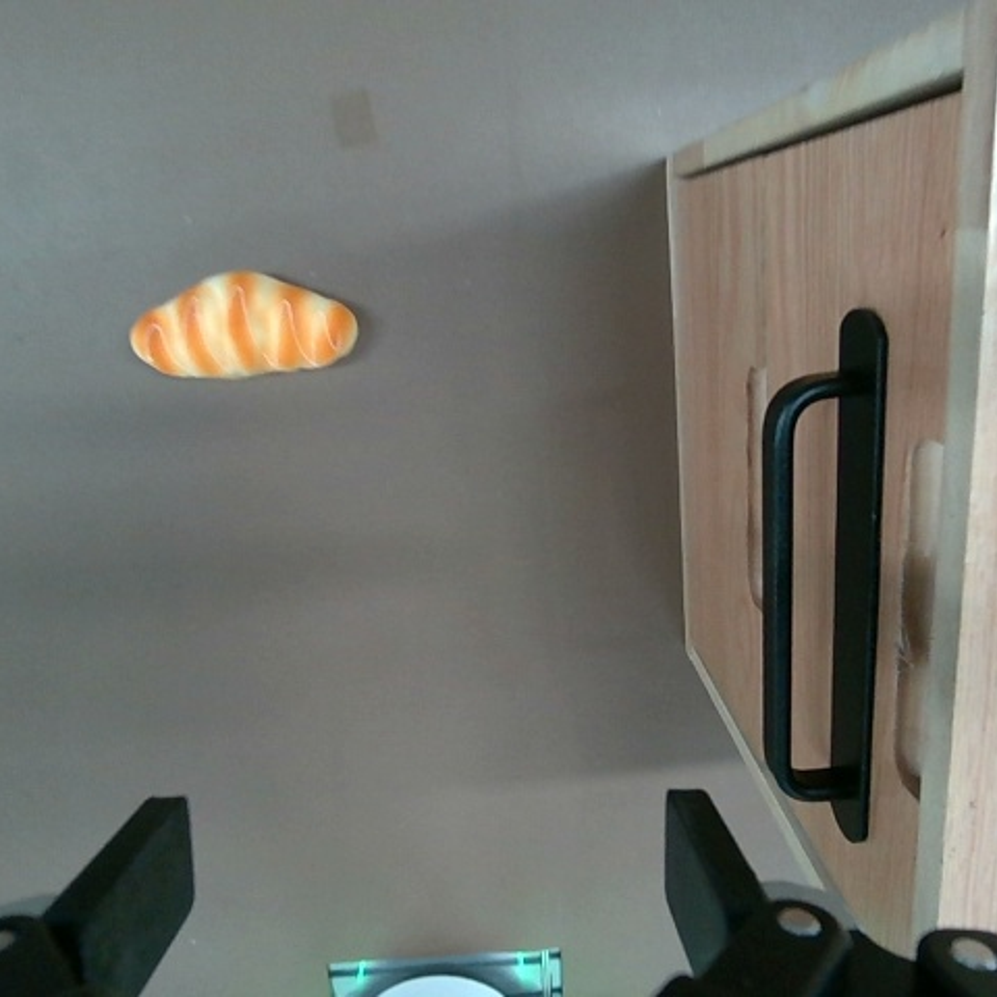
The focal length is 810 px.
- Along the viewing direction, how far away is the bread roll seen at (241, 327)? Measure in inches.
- roughly 18.9in
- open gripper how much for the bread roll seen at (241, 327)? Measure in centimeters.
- roughly 6.1cm
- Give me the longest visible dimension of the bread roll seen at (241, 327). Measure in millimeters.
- roughly 136mm
